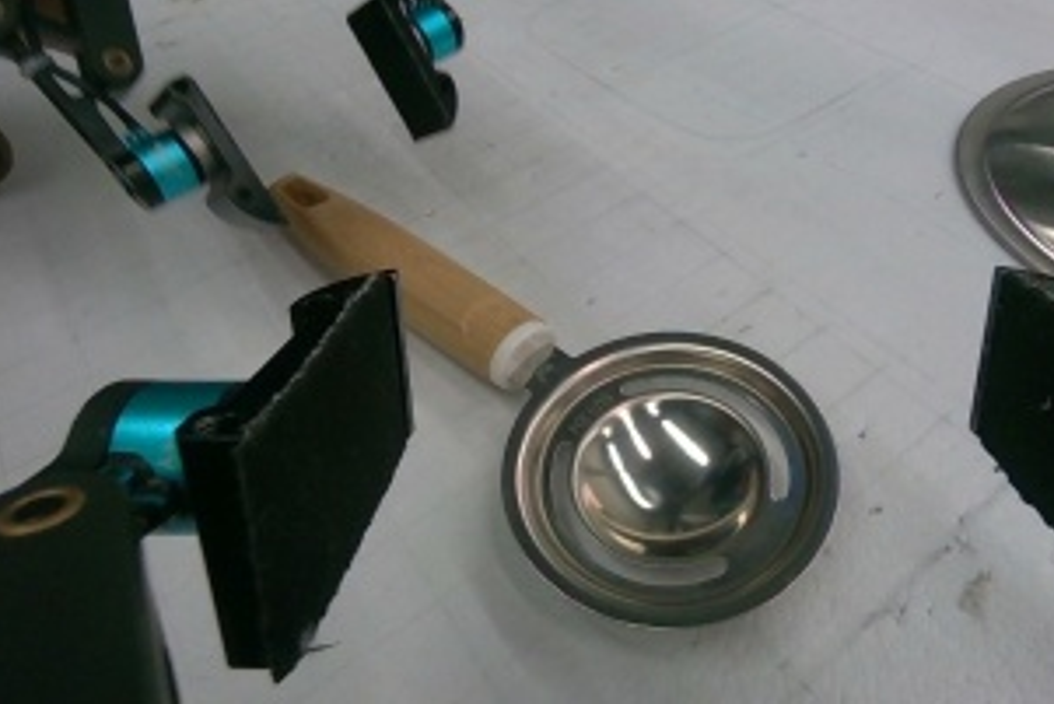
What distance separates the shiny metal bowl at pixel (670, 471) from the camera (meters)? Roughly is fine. ~0.17 meters
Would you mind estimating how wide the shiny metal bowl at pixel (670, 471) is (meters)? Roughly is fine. ~0.07 meters
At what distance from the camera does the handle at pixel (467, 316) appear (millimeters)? ~190 millimeters
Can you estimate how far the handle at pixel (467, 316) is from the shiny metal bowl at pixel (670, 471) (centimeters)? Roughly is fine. ~6 centimeters
